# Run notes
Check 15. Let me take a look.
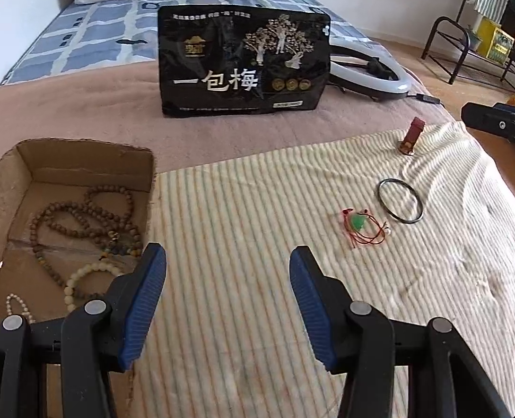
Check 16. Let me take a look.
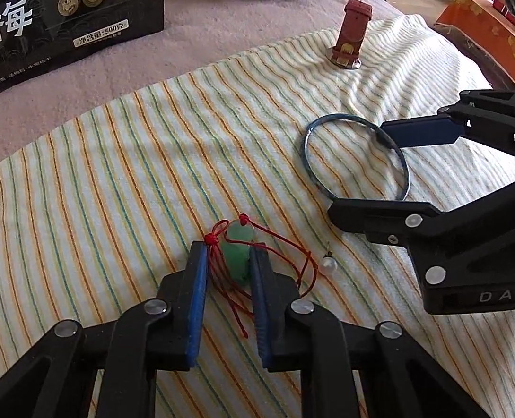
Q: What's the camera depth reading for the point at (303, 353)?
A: approximately 2.6 inches
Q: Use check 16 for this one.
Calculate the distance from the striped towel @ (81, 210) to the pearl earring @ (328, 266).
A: approximately 4.6 inches
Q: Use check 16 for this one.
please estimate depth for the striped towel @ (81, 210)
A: approximately 4.7 inches
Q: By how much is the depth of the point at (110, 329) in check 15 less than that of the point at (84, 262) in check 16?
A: 1.6 inches
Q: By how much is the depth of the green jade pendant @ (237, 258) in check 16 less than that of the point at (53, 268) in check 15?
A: 3.8 inches
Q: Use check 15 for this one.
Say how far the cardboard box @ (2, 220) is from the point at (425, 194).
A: approximately 19.9 inches
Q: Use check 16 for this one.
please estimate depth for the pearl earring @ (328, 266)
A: approximately 5.0 inches
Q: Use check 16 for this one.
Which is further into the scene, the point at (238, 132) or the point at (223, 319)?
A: the point at (238, 132)
